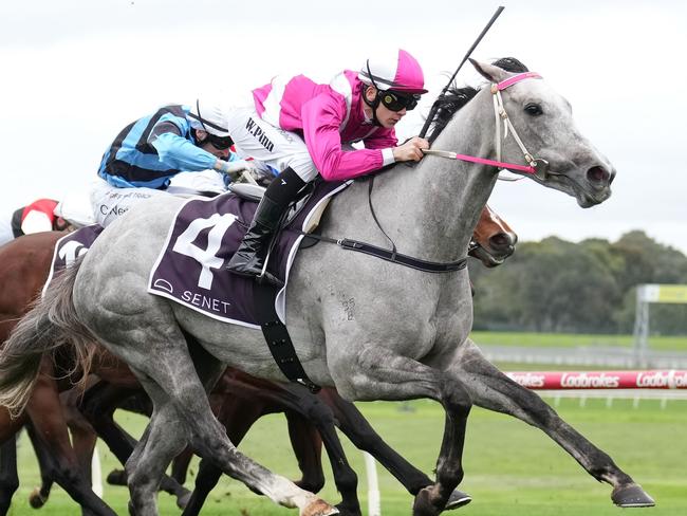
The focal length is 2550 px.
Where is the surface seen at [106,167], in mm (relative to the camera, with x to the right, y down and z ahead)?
(-1414, -539, 15219)

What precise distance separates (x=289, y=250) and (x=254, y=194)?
75 cm

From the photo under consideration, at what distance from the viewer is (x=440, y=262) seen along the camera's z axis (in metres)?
10.7

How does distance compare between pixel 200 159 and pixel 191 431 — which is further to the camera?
pixel 200 159

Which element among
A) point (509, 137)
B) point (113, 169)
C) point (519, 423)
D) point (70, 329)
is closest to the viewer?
point (509, 137)

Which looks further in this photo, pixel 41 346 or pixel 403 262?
pixel 41 346

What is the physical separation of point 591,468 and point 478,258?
10.1ft

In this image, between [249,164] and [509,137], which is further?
[249,164]

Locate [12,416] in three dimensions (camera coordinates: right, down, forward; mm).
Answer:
(-1757, 838, 13539)

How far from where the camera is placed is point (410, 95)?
1116 cm

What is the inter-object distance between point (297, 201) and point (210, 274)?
58 cm

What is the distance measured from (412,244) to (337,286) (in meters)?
0.37

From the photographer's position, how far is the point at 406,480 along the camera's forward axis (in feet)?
44.9

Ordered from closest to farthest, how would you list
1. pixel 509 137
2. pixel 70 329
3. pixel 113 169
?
pixel 509 137
pixel 70 329
pixel 113 169

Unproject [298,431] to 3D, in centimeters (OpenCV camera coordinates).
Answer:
(-28, 107, 1564)

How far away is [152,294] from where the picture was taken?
11.9 m

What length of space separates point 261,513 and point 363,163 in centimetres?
670

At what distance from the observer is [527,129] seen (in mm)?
10305

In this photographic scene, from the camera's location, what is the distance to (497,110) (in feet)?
34.2

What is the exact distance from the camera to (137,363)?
12305mm

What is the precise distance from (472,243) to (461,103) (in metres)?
2.09

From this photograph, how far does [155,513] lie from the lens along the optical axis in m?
12.2

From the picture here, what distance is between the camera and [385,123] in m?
11.4
